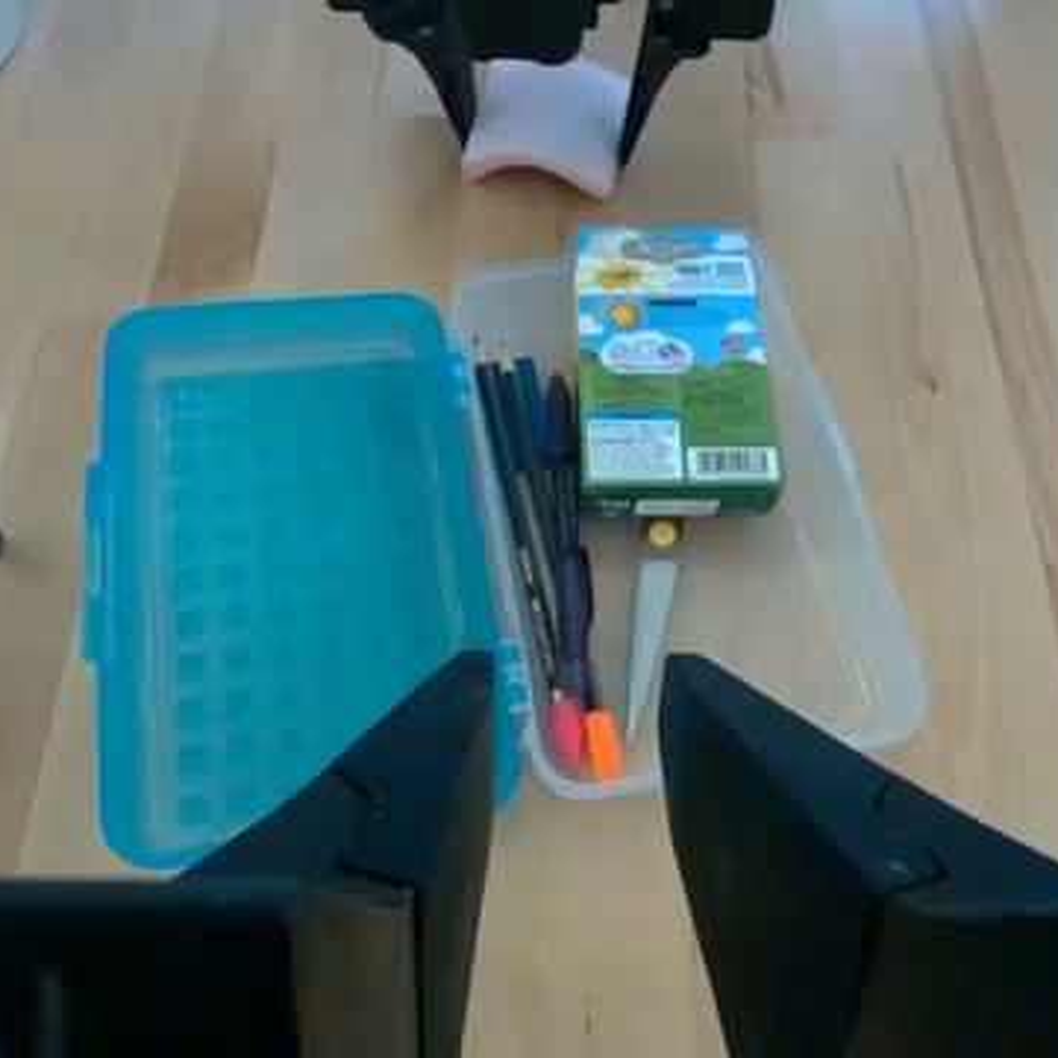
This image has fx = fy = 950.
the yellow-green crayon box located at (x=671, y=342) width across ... 7.0 centimetres
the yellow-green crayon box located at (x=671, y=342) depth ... 36.4 centimetres
